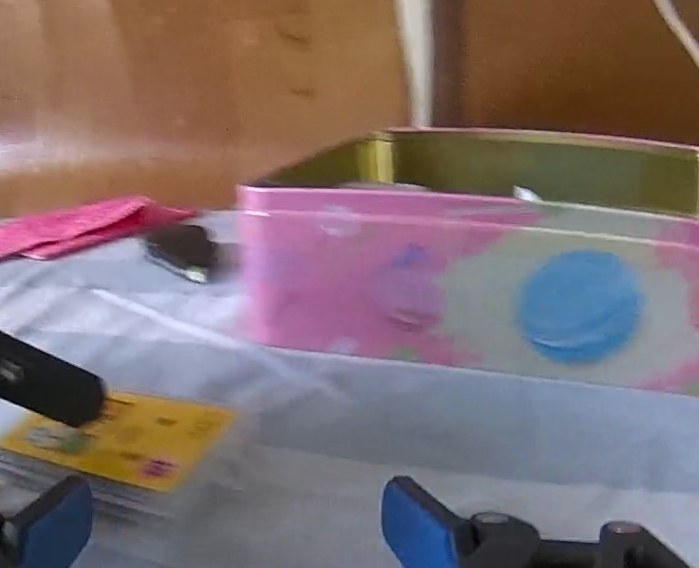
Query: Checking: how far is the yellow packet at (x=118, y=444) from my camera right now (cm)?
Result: 20.3 cm
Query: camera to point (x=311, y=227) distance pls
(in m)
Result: 0.259 m
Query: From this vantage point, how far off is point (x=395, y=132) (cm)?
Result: 52.4 cm
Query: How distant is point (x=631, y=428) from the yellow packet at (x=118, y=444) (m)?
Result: 0.200 m
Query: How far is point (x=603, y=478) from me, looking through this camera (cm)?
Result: 19.5 cm
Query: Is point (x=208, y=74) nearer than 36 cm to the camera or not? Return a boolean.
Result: false
